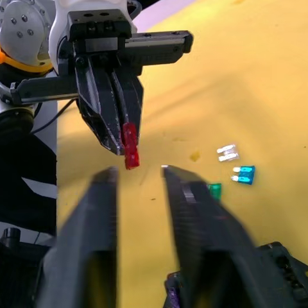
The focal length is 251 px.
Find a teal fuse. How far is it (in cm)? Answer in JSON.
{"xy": [245, 175], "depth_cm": 22.8}
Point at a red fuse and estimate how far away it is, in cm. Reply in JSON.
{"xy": [131, 145], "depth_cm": 11.2}
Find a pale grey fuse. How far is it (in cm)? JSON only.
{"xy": [228, 153], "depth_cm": 25.5}
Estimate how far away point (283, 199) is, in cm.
20.8
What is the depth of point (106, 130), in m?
0.125
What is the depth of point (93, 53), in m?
0.158
